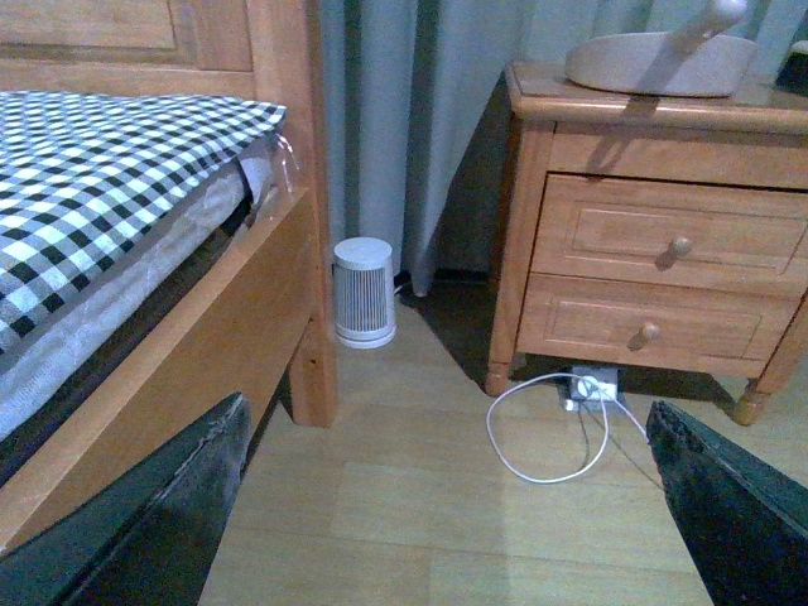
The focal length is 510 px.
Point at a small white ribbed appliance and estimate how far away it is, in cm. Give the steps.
Location: (364, 294)
Edges: (362, 236), (366, 348)
Size in the image = √((366 − 362)² + (348 − 236)²) = 112 px
Real size ≈ 22.2 cm
Distance = focal length × real size / size in the image = 510 × 22.2 / 112 = 101.1 cm
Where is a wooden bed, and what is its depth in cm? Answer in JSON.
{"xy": [203, 342], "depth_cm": 35.6}
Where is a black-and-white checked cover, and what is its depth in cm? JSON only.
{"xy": [102, 152], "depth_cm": 33.7}
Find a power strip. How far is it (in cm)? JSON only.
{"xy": [592, 385], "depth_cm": 88.7}
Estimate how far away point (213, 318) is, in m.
0.37
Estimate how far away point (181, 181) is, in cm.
35.4
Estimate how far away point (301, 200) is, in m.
0.56
